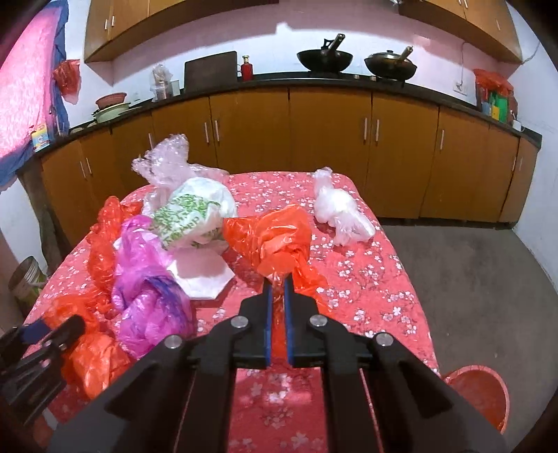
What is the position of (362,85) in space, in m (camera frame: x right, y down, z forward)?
(0.374, -0.627, 0.735)

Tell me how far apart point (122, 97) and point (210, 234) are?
74.91 inches

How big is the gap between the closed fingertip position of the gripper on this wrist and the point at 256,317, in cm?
4.6

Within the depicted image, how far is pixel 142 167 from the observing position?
24.7 cm

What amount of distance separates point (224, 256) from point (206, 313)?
0.083 meters

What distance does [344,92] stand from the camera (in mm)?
774

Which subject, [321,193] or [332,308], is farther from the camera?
[321,193]

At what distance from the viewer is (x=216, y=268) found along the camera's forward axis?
0.199m

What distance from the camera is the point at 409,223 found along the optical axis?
1144 mm

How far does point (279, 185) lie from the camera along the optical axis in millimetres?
417

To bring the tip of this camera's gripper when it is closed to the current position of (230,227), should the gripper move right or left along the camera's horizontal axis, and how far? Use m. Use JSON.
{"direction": "left", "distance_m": 0.043}

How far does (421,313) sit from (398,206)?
3.439ft

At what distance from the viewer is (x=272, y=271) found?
125 millimetres

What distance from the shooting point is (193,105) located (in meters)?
0.872

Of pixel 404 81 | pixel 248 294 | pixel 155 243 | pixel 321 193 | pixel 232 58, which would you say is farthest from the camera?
pixel 232 58

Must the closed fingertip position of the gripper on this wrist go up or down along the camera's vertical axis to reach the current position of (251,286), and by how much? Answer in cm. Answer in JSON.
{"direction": "down", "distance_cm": 2.5}

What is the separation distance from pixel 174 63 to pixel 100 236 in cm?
172.9

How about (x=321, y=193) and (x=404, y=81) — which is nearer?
(x=321, y=193)

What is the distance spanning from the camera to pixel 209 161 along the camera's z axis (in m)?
1.042

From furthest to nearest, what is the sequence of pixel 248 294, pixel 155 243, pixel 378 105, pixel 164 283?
1. pixel 378 105
2. pixel 248 294
3. pixel 155 243
4. pixel 164 283

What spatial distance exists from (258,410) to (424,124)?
1171 mm

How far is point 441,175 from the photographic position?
35.30 inches

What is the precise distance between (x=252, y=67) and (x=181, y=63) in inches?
23.62

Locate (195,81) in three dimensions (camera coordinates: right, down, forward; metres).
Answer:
(-0.600, -1.063, 1.198)

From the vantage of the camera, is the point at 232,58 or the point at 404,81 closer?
the point at 404,81

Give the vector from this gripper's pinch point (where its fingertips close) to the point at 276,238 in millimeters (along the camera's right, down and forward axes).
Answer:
(-2, -29, 23)

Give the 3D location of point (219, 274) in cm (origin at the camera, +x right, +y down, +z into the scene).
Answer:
(-5.6, 4.6, 19.8)
